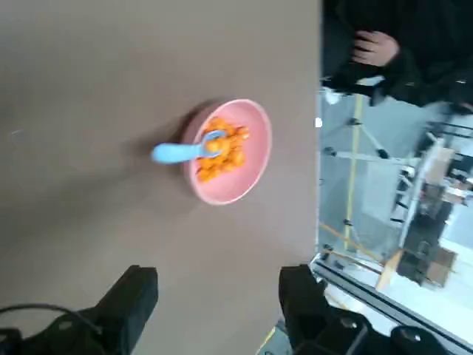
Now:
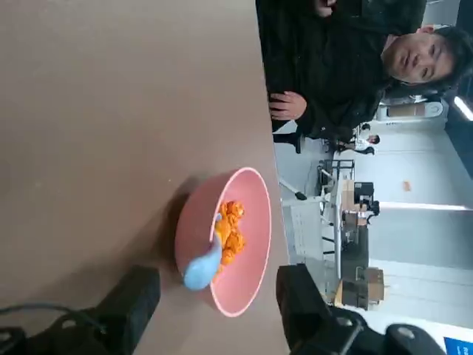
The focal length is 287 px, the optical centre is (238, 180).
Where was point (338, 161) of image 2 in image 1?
[456, 127]
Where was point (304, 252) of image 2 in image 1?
[370, 211]
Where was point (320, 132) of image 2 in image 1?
[405, 87]
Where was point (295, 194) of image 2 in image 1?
[378, 151]
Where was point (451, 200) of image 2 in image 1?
out of view
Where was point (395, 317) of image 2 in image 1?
[457, 306]
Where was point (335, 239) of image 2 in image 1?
[409, 207]
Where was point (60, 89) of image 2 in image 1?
[109, 27]
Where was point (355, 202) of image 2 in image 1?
[447, 175]
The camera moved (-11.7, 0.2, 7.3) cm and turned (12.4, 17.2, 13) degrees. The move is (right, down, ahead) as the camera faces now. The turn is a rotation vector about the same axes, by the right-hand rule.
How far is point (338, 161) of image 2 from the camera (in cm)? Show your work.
In image 1: (456, 127)
Lens distortion: small
Corrected for the turn = (456, 127) rotated by (-12.4, -17.2, -13) degrees = (332, 162)
Shift in x = 332 - 338 = -6 px, too small to triangulate
Depth by eye: about 592.2 cm
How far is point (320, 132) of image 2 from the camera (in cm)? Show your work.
In image 1: (405, 87)
Lens distortion: small
Corrected for the turn = (405, 87) rotated by (-12.4, -17.2, -13) degrees = (285, 137)
Shift in x = 285 - 320 = -35 px
Pixels from centre = 285 - 238 = 47 px
Depth = (focal length * move right - pixels from centre * move ahead) / shift = (287 * (-11.7) - 47 * 7.3) / (-35) = (-3357.9 - 343.1) / (-35) = -3701 / (-35) = 105.7 cm
